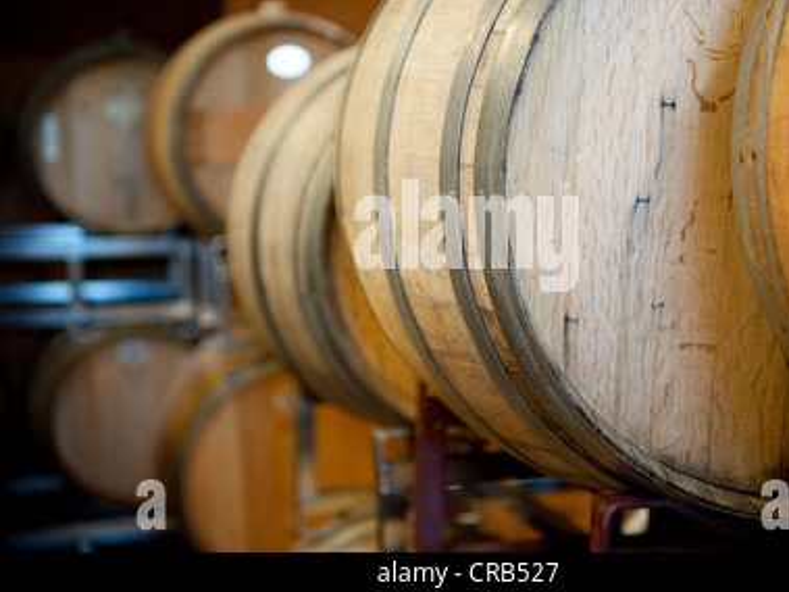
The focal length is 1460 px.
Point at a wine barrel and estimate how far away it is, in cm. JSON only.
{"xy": [311, 259], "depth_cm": 263.4}
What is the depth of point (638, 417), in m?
1.971
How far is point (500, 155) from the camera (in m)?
1.879
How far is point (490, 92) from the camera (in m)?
1.892
